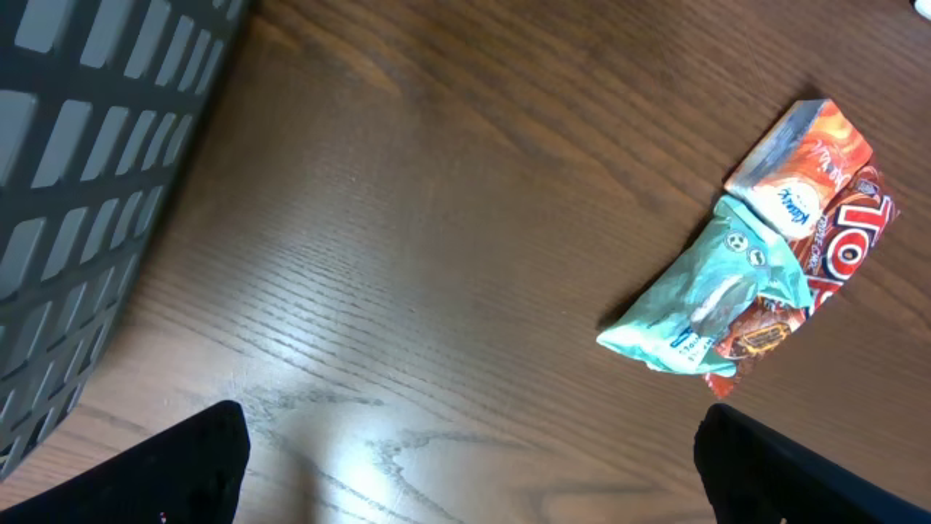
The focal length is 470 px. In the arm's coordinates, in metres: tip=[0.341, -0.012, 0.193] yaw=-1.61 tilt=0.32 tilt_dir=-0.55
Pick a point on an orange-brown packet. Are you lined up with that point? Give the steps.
Orange-brown packet: pixel (829, 184)
Where the gripper would land: (414, 259)
Offset right in the image ≈ 0.246 m
Offset up in the image ≈ 0.048 m
Image right, in the arm's axes = (cos(yaw), sin(yaw)) = (cos(-1.61), sin(-1.61)) = (-0.039, -0.999)
Image up, in the arm's axes = (-sin(yaw), cos(yaw)) = (0.999, -0.039)
Move = offset right · image right + offset up · image up = 0.246 · (-0.039, -0.999) + 0.048 · (0.999, -0.039) = (0.038, -0.248) m
New position = tip + move = (0.341, -0.012) + (0.038, -0.248) = (0.379, -0.260) m
Distance to move = √(0.038² + (-0.248)²) = 0.251 m
Lined up (within 0.02 m)? 0.251 ≥ 0.02, so no
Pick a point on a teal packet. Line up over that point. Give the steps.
Teal packet: pixel (704, 297)
Where the gripper would land: (414, 259)
Offset right in the image ≈ 0.171 m
Offset up in the image ≈ -0.020 m
Image right, in the arm's axes = (cos(yaw), sin(yaw)) = (cos(-1.61), sin(-1.61)) = (-0.039, -0.999)
Image up, in the arm's axes = (-sin(yaw), cos(yaw)) = (0.999, -0.039)
Move = offset right · image right + offset up · image up = 0.171 · (-0.039, -0.999) + (-0.020) · (0.999, -0.039) = (-0.027, -0.170) m
New position = tip + move = (0.341, -0.012) + (-0.027, -0.170) = (0.314, -0.182) m
Distance to move = √((-0.027)² + (-0.170)²) = 0.172 m
Already lined up (within 0.02 m)? 0.172 ≥ 0.02, so no
